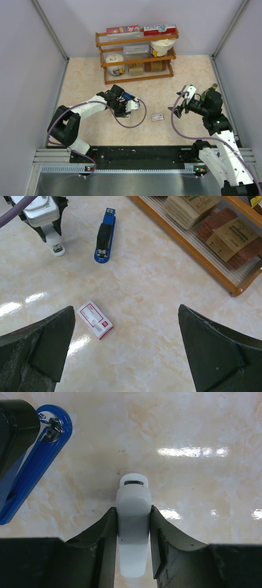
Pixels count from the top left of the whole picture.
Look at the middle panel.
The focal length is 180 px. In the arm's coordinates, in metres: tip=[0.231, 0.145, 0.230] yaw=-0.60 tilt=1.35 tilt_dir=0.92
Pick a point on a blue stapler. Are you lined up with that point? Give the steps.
Blue stapler: pixel (104, 235)
Going straight down, the gripper lands at: (107, 346)
Error right in the picture: about -0.025 m
Error up in the picture: about 0.214 m
Picture right, in the arm's axes = (cos(yaw), sin(yaw)) = (cos(-0.60), sin(-0.60)) = (0.825, -0.565)
Picture up, in the arm's axes = (-sin(yaw), cos(yaw)) = (0.565, 0.825)
Move = error right * picture right + error up * picture up = -0.025 * (0.825, -0.565) + 0.214 * (0.565, 0.825) = (0.100, 0.191) m
New position = tip + move = (0.231, 0.145) + (0.100, 0.191) = (0.331, 0.336) m
Distance to move = sqrt(0.100^2 + 0.191^2) = 0.216 m
Lined up (within 0.02 m)? 0.216 >= 0.02, so no
